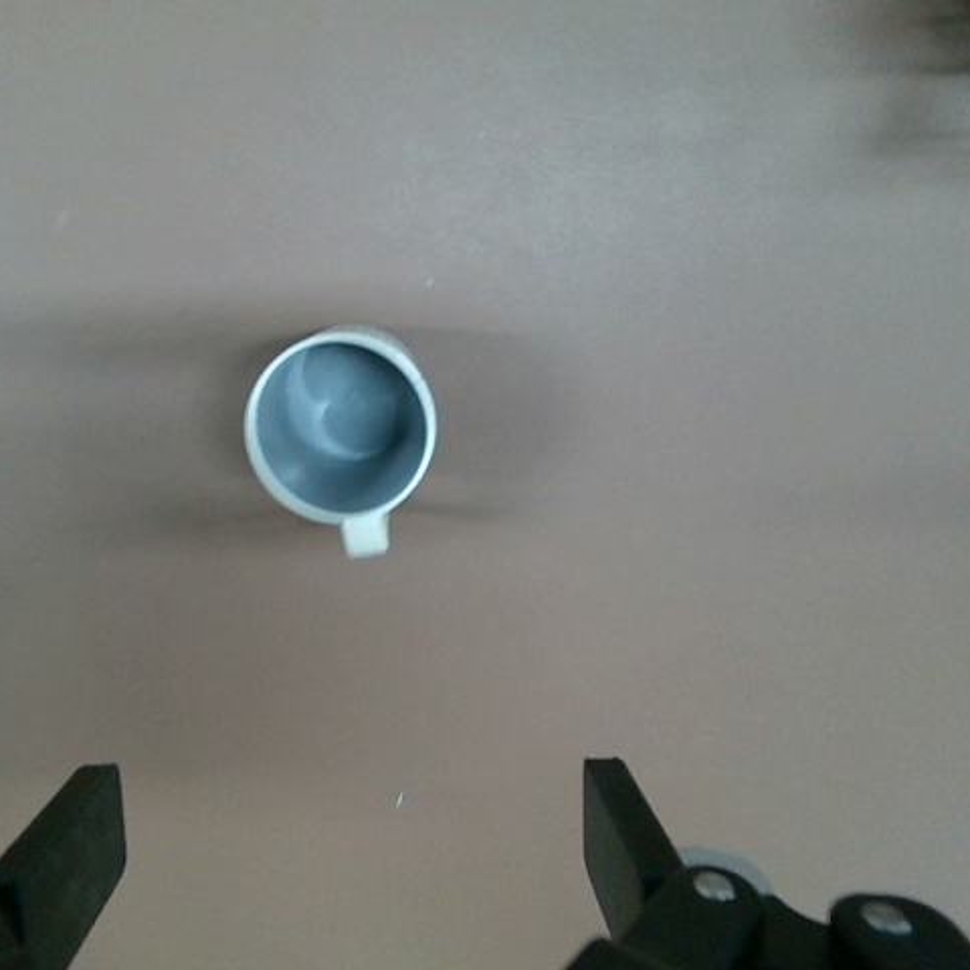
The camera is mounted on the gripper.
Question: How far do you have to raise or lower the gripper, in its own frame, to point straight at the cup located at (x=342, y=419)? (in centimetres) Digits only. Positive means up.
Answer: 6.6

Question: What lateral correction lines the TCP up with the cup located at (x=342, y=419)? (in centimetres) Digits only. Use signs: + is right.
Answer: -2.2

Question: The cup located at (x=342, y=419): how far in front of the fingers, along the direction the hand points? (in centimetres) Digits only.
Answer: 27.3

